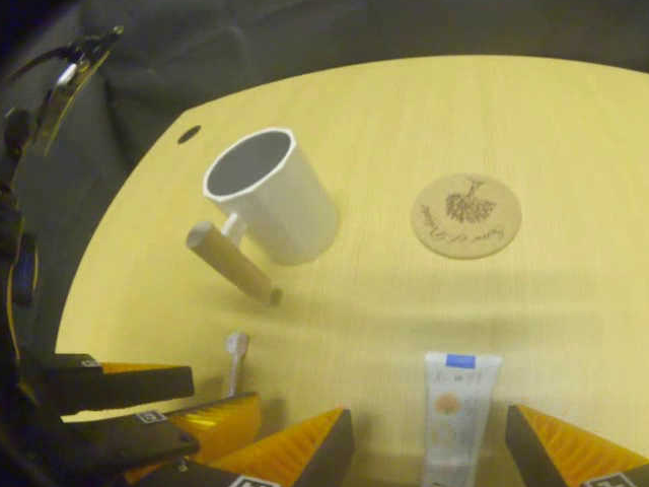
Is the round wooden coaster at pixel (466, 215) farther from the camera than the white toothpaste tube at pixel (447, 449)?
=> Yes.
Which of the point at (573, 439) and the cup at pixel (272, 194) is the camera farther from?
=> The cup at pixel (272, 194).
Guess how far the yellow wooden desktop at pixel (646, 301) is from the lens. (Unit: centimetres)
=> 13.8 centimetres.
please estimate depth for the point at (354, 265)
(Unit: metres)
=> 0.249 metres.
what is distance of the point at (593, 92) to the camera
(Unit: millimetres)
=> 288 millimetres.
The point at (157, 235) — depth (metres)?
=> 0.396 metres.
